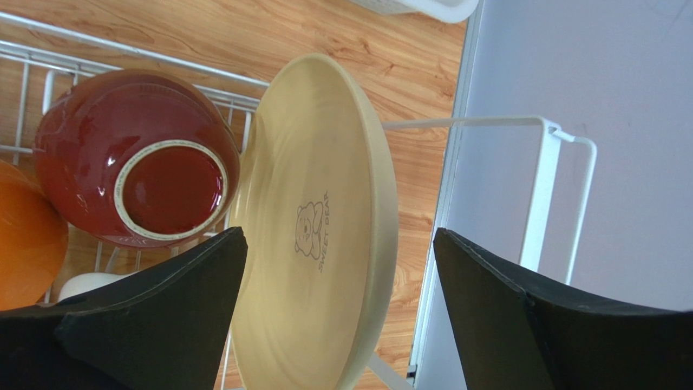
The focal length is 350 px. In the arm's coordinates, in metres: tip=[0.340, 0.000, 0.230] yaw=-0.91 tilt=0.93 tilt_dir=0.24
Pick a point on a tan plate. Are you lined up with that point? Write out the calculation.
Tan plate: pixel (317, 235)
Spot straight below the gripper: (340, 233)
Error right in the picture ≈ 0.013 m (measured in the arm's xy plane; from this camera angle, the point appears left of the landing spot)
Error up in the picture ≈ -0.010 m
Picture right, in the arm's axes = (cos(yaw), sin(yaw)) = (cos(-0.91), sin(-0.91)) = (0.614, -0.790)
Picture up, in the arm's axes = (-sin(yaw), cos(yaw)) = (0.790, 0.614)
Move = error right * picture right + error up * picture up = 0.013 * (0.614, -0.790) + (-0.010) * (0.790, 0.614) = (0.000, -0.016) m
Target = tip + move = (0.340, 0.000) + (0.000, -0.016) = (0.340, -0.016) m
Distance to move = sqrt(0.000^2 + (-0.016)^2) = 0.016 m
Lined up (within 0.02 m)? 0.016 < 0.02, so yes
